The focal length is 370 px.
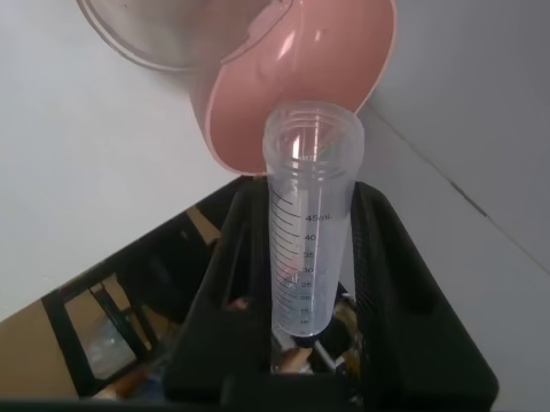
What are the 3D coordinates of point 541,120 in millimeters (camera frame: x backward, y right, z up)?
(-284, 206, 66)

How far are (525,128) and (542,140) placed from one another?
0.051 feet

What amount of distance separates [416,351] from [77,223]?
313mm

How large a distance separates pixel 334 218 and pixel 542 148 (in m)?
0.266

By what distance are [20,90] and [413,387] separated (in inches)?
9.46

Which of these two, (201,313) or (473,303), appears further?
(473,303)

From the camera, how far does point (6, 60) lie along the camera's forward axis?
0.631 feet

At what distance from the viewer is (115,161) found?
0.289m

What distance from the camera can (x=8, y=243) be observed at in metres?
0.285

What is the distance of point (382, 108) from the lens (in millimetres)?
446

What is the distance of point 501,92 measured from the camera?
11.74 inches

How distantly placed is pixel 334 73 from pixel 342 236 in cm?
20.4

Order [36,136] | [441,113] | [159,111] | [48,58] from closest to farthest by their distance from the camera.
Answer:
[48,58]
[36,136]
[159,111]
[441,113]

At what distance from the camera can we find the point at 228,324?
0.253 ft

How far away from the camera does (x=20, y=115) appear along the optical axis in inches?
8.57

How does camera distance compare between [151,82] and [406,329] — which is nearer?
[406,329]

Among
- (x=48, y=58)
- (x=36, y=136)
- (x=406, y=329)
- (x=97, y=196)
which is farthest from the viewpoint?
(x=97, y=196)

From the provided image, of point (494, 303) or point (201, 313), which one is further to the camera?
point (494, 303)

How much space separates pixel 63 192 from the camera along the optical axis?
0.919 feet

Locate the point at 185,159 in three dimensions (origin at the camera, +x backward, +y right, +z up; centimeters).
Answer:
(-33.7, -8.1, 4.2)

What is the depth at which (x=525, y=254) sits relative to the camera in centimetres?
37.3

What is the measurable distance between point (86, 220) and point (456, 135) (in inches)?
13.99

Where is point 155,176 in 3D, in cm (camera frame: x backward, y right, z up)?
(-32.9, -10.5, 2.6)
